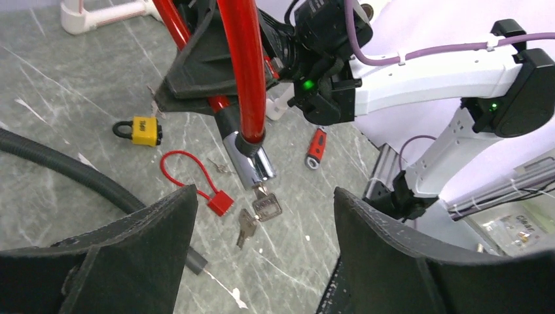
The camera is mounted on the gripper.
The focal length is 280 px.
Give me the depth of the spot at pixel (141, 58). 551 mm
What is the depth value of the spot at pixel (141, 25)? 596 mm
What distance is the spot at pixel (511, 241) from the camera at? 915 mm
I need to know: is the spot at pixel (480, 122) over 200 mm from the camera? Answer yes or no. Yes
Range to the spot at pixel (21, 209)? 333 mm
